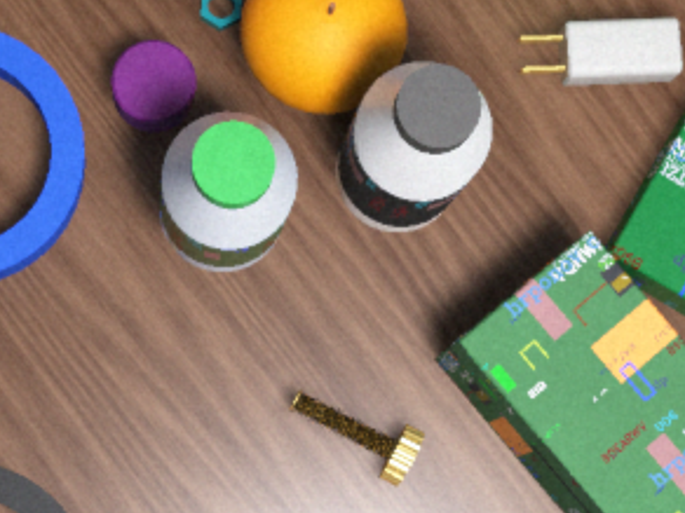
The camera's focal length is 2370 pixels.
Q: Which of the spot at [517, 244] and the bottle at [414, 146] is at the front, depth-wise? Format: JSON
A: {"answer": "bottle at [414, 146]"}
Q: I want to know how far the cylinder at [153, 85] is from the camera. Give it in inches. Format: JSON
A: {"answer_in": 37.0}
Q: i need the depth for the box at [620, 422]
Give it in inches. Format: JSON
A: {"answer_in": 34.9}
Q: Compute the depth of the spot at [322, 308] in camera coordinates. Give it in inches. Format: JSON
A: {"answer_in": 37.6}
